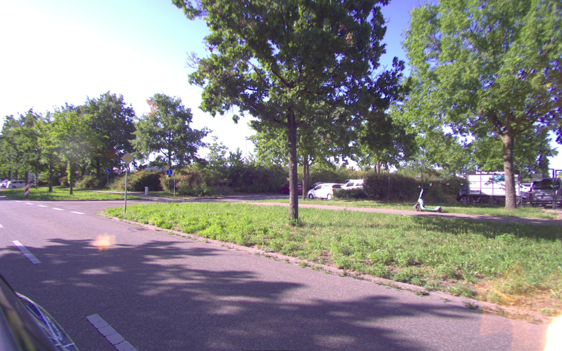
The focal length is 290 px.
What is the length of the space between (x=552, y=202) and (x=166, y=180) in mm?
33282

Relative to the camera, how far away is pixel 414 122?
14337mm

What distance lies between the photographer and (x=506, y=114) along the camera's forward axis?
12.9 metres

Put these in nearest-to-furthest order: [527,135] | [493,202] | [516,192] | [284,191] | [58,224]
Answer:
[58,224]
[516,192]
[527,135]
[493,202]
[284,191]

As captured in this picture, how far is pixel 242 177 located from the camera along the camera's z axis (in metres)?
38.2

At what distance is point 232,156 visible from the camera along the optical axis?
38.0 m

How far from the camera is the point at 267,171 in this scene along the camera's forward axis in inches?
1558

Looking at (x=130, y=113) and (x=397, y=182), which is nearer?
(x=397, y=182)

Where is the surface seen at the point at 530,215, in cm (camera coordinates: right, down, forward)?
(1022, 162, 1178)

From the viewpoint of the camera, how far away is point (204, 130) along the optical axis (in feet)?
115

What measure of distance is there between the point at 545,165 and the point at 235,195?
2175 inches

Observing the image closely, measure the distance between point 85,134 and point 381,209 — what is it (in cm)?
2798

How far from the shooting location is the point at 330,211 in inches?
544

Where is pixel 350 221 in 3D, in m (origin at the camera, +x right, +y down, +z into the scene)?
(2.65, 1.65, 10.46)

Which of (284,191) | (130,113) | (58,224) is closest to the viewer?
(58,224)

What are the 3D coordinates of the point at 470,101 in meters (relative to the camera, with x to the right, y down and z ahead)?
(7.49, -2.74, 11.26)

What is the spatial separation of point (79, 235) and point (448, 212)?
1447cm

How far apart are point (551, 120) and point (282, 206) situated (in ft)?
46.8

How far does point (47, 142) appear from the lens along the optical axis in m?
25.8

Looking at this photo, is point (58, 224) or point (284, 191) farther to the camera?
point (284, 191)

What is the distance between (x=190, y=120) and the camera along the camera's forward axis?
32480mm

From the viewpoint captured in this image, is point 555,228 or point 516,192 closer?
point 555,228

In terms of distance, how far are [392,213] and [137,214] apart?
11098mm
